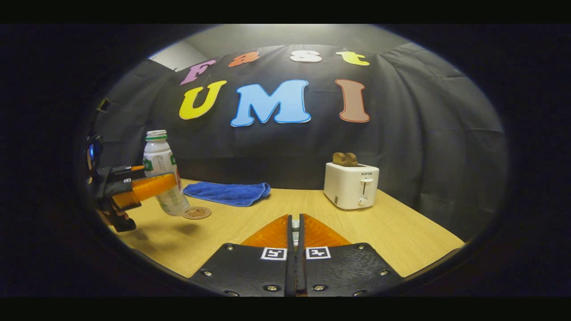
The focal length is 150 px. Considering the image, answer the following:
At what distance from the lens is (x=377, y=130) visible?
55.8 cm

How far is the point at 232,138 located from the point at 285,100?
344 mm

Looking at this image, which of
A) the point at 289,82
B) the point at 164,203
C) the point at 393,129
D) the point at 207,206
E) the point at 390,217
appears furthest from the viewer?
the point at 289,82

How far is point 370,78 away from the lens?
0.488 meters

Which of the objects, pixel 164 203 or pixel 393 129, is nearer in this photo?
pixel 164 203

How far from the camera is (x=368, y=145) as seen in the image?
0.584 m

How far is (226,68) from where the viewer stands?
65.0cm

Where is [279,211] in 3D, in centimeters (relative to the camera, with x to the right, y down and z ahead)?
(-0.5, 11.7, 39.8)

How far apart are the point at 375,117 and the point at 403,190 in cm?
41.5

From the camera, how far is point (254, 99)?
64.3 cm

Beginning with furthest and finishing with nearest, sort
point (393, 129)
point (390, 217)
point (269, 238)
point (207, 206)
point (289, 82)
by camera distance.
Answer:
point (289, 82), point (393, 129), point (207, 206), point (390, 217), point (269, 238)

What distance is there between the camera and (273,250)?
0.074 meters

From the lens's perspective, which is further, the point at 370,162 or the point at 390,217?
the point at 370,162

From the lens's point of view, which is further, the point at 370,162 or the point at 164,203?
the point at 370,162

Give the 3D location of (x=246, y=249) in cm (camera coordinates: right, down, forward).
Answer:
(-2.0, 5.0, 7.4)

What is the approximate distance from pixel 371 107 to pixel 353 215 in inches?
22.77

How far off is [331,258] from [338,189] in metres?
0.385

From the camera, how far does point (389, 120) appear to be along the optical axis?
51.3cm

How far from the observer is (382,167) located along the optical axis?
1.934 feet

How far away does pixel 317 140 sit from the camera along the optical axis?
2.060ft

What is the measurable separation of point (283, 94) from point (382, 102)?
0.501 meters

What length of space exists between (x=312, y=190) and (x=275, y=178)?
0.190 metres

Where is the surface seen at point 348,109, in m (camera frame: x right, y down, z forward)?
(0.313, -0.341, 0.565)
